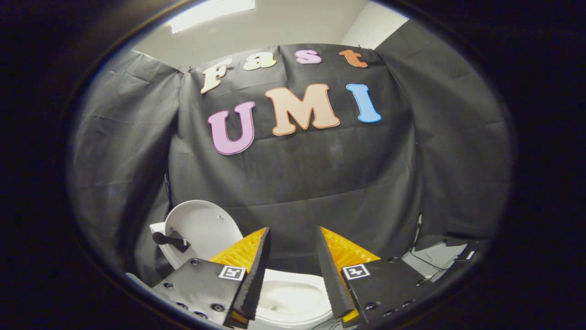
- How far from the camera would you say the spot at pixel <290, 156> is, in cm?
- That's 70.5 cm.
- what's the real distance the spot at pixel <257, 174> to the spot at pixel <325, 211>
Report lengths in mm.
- Approximately 391 mm.
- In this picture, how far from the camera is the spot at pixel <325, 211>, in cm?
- The spot at pixel <325, 211> sits about 70.7 cm away.
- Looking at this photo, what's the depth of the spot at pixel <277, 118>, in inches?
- That's 27.1 in.
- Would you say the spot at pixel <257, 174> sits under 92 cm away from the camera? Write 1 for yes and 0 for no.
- 1
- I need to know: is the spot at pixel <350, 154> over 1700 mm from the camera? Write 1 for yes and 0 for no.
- 0
